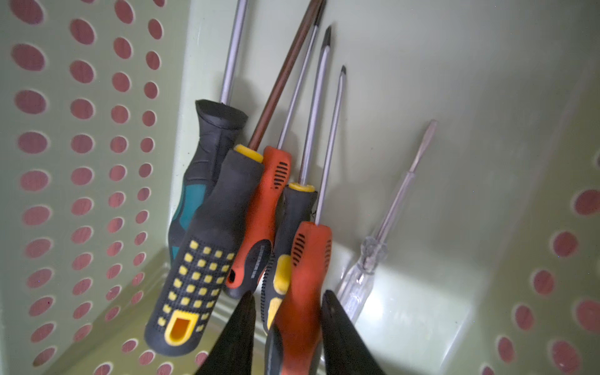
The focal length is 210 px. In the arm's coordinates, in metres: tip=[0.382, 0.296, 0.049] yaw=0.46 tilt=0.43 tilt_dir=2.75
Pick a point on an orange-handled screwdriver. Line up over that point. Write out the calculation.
Orange-handled screwdriver: at (308, 260)
Spot straight below the gripper: (294, 305)
Gap right in the image: about 0.007 m
Gap up in the image: about 0.021 m
Image right, in the arm's axes = (cos(yaw), sin(yaw)) = (cos(0.46), sin(0.46)) = (0.896, 0.444)
Image up, in the arm's axes = (-sin(yaw), cos(yaw)) = (-0.444, 0.896)
Move = gap right * image right + gap up * image up = 0.007 * (0.896, 0.444) + 0.021 * (-0.444, 0.896) = (-0.003, 0.022) m
Goal = tip + move = (0.382, 0.296) + (-0.003, 0.022) = (0.379, 0.318) m
Length of the move = sqrt((-0.003)^2 + 0.022^2) = 0.022 m
Lined up to begin with (within 0.02 m)? 0.022 >= 0.02, so no
